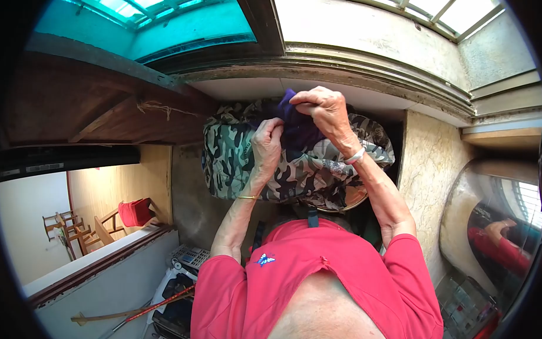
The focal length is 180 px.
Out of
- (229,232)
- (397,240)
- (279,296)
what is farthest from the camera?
(229,232)

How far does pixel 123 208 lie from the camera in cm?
130.6

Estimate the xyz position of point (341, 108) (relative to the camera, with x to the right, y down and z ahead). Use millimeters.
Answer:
(117, -102, 274)

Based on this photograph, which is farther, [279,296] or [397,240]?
[397,240]

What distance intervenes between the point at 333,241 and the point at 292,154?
0.710ft

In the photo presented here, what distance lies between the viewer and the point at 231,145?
19.58 inches

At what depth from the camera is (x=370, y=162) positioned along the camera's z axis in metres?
0.28

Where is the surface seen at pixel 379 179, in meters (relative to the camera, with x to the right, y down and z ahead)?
(0.190, 0.017, 0.277)

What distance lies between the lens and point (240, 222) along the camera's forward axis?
1.262 ft

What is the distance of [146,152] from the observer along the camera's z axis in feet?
4.84

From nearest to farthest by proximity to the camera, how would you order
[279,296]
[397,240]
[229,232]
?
[279,296], [397,240], [229,232]

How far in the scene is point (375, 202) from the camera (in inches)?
11.73

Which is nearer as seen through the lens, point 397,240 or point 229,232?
point 397,240

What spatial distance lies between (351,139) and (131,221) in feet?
6.00

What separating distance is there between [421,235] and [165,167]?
71.08 inches

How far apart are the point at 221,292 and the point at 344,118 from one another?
1.119ft

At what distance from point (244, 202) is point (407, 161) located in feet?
1.38

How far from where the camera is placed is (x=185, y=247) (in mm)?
1461

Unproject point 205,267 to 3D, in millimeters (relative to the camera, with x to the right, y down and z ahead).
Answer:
(-127, 187, 298)

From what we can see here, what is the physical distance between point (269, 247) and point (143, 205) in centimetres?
163.6

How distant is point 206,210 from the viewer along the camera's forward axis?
1.46m

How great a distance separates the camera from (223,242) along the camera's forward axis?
1.191 ft
